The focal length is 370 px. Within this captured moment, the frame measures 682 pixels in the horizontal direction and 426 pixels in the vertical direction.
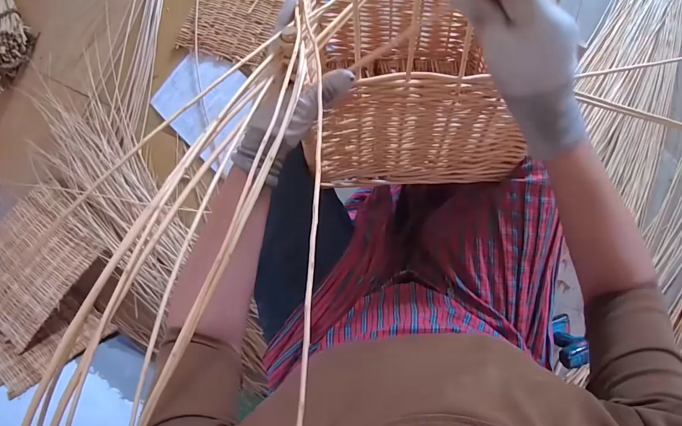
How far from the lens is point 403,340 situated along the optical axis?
287 millimetres

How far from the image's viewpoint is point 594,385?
233 mm

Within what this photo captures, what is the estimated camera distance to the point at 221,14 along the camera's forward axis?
83.0 cm

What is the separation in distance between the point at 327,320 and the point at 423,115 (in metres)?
0.29

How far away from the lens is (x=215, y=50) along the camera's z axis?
0.85 m

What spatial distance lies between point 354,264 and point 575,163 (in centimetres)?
33.7

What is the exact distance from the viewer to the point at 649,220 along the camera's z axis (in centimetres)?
84.7

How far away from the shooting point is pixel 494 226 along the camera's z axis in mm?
505

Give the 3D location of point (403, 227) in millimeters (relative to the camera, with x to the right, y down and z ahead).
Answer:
(129, 30, 766)

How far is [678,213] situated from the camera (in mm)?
834

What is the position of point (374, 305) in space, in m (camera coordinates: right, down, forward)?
(0.045, 0.128, 0.503)

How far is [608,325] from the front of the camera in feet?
0.86

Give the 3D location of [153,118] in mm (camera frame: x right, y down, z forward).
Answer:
(-493, -239, 862)

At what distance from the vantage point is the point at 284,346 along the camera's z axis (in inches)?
19.65
